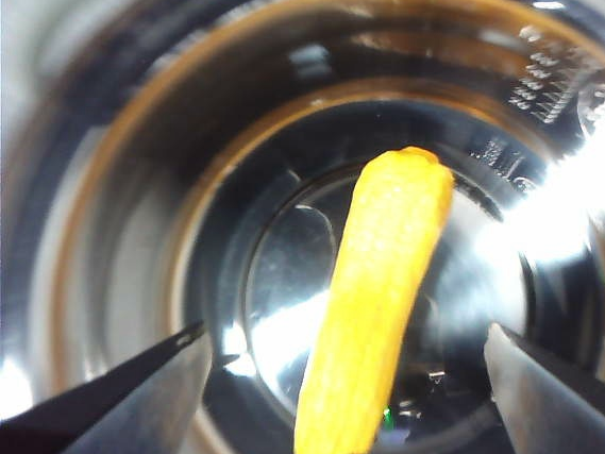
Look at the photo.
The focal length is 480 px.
**to get to the corn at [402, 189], which way does the gripper go and how far on each axis
[1] 2.0 cm to the right, 2.5 cm down and 6.0 cm forward
[2] 2.0 cm to the left, 2.5 cm down and 6.0 cm forward
[3] 2.0 cm to the right, 2.5 cm up and 6.0 cm forward
[4] 2.0 cm to the left, 2.5 cm up and 6.0 cm forward**
[3]

